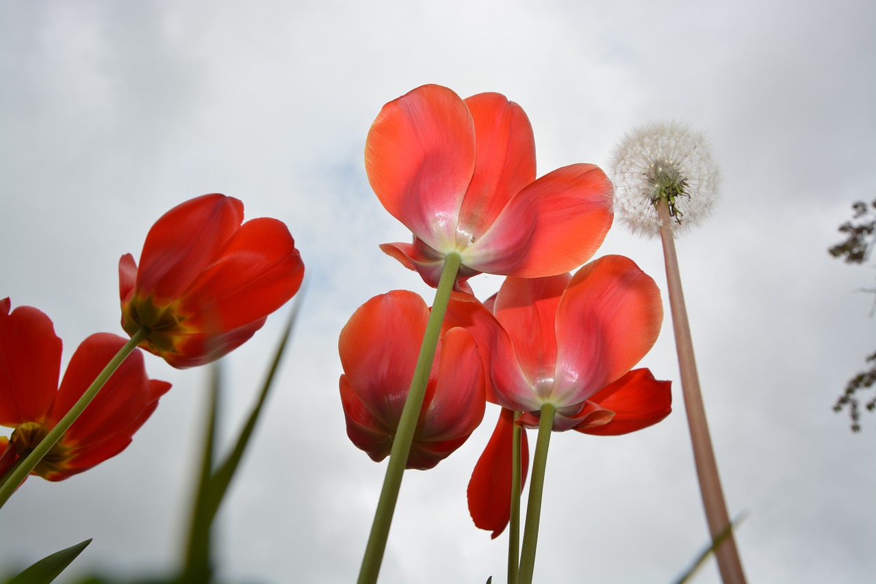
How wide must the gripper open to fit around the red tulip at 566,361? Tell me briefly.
The red tulip at 566,361: about 8.7 centimetres.
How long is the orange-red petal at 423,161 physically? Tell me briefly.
Somewhere around 5.7 centimetres.
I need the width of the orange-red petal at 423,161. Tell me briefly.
roughly 3.9 centimetres
